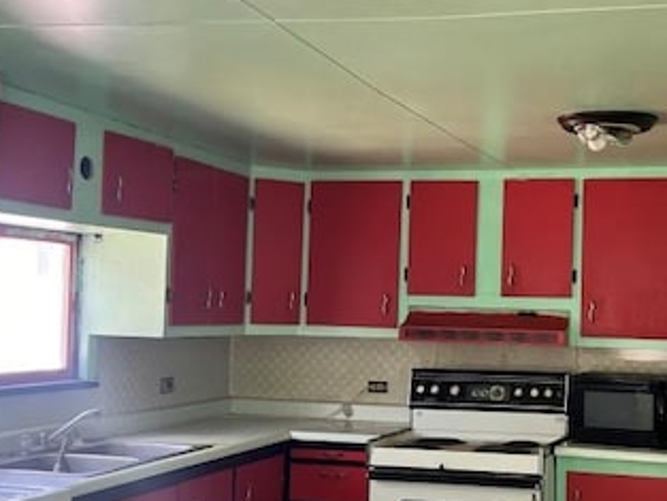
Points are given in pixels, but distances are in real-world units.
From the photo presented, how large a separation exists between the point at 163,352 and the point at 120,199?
1.06 metres

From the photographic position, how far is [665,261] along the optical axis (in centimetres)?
420

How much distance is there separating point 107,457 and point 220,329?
101 centimetres

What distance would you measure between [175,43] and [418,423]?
2.55 meters

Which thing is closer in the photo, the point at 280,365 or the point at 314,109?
the point at 314,109

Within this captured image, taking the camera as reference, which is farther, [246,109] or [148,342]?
[148,342]

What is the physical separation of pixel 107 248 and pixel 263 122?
946 mm

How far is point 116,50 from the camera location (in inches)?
109

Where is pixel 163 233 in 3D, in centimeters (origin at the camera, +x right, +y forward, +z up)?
(-69, 410, 7)

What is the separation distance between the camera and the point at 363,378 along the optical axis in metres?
5.01

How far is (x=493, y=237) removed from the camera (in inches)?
181

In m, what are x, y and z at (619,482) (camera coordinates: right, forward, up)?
(1.21, 3.92, -0.99)

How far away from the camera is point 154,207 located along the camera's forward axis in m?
4.04

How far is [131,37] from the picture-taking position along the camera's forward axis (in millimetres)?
2612

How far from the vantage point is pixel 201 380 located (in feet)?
16.3

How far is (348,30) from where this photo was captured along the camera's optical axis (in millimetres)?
2401

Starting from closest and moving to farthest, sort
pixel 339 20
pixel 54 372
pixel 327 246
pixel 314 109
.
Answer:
pixel 339 20
pixel 314 109
pixel 54 372
pixel 327 246

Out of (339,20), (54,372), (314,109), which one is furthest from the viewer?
(54,372)

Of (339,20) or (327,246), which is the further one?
(327,246)

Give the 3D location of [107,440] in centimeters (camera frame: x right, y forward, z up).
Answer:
(-92, 407, -78)

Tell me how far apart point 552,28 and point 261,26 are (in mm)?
713

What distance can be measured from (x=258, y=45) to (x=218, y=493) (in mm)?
2008

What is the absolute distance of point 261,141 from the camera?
4.16m
